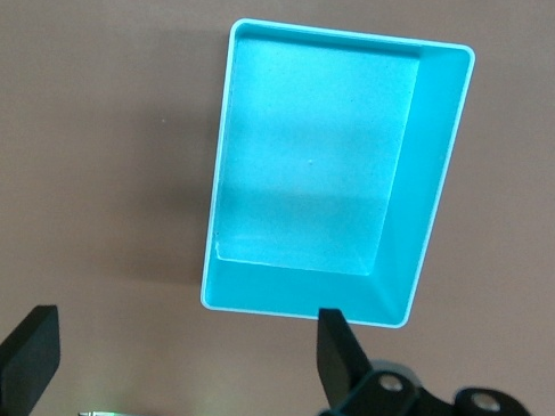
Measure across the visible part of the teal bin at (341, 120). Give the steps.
Physical size ≈ 25.9 cm
Edges: (215, 162), (441, 187)
Size in pixels = √((441 - 215)² + (187 - 162)²) = 227 px
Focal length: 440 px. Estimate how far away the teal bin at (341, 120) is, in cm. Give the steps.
Depth = focal length × physical size / size in pixels = 440 × 25.9 / 227 = 50.2 cm
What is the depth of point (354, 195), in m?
0.57
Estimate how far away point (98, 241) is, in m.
0.59
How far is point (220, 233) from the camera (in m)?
0.59
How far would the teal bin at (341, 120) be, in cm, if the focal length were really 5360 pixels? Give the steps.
Depth = focal length × physical size / size in pixels = 5360 × 25.9 / 227 = 611.6 cm
